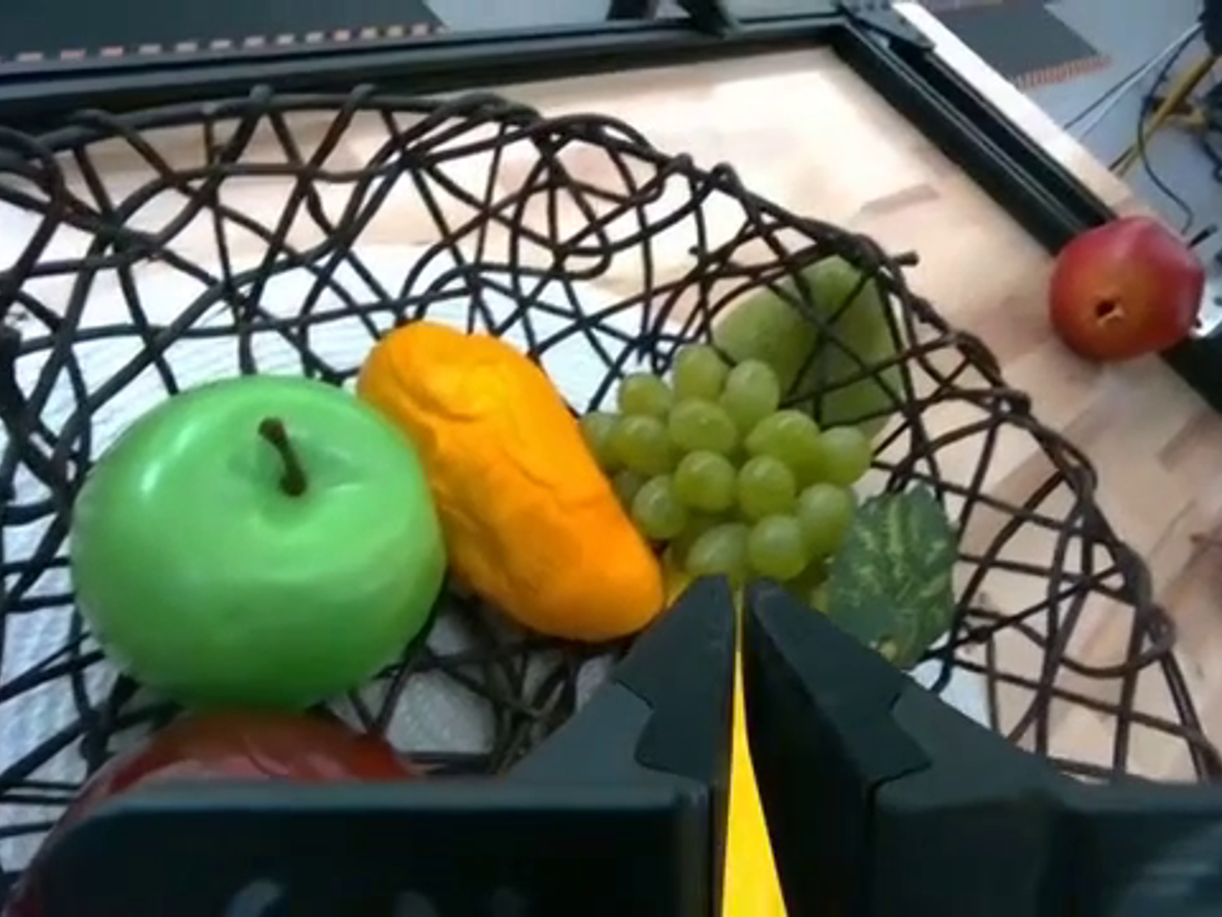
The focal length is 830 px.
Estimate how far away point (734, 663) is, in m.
0.081
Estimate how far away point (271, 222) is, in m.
0.319
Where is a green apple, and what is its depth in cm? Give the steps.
Position in the image: (258, 559)
Edges: (258, 378), (258, 704)
Apparent size = 704 - 378 = 326 px
Real size ~ 7.4 cm
Distance = focal length * real size / apparent size = 830 * 7.4 / 326 = 18.8 cm
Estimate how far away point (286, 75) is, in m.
0.357
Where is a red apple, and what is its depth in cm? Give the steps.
Position in the image: (1129, 276)
Edges: (1126, 217), (1126, 357)
Apparent size = 357 - 217 = 140 px
Real size ~ 7.7 cm
Distance = focal length * real size / apparent size = 830 * 7.7 / 140 = 45.6 cm
